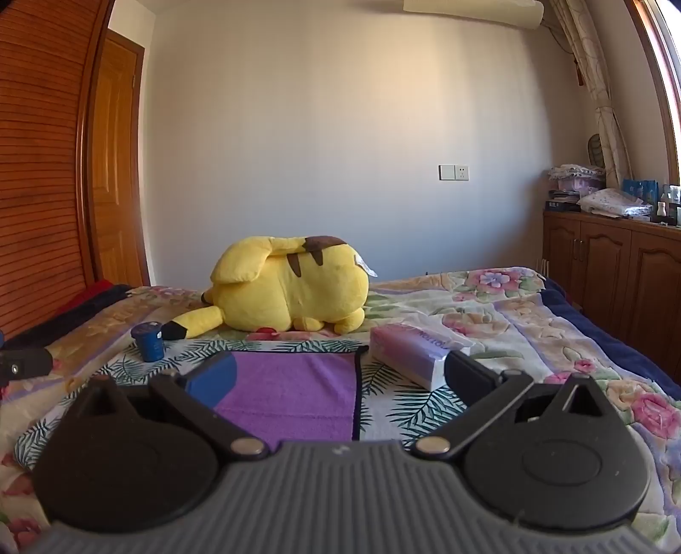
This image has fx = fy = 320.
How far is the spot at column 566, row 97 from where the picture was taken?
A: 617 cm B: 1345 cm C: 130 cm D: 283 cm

C

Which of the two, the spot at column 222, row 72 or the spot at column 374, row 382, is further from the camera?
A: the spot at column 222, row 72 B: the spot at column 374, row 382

A

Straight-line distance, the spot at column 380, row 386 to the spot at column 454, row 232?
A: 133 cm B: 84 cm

A

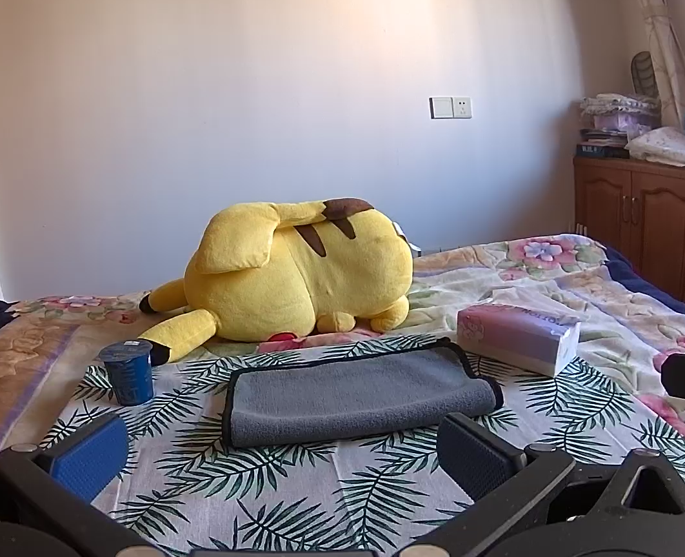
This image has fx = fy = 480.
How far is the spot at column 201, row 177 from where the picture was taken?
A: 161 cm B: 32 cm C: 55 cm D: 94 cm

A

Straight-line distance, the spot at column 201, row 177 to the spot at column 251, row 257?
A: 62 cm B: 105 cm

B

